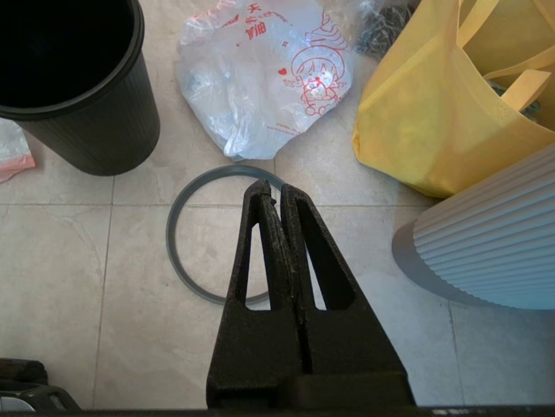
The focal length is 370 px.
(1) Find which of the point at (532, 38) and the point at (456, 336) lies farther from the camera.
Solution: The point at (456, 336)
(2) Is it more than 25 centimeters from the camera to the bin at pixel (51, 75)?
Solution: Yes
(3) How much distance lies between the bin at pixel (51, 75) and the point at (350, 87), point to point?
Solution: 53 centimeters
(4) what depth is the point at (139, 336) at
Solution: 61 centimeters
(5) I'd like the distance from the camera to the point at (350, 87).
Solution: 69 centimeters
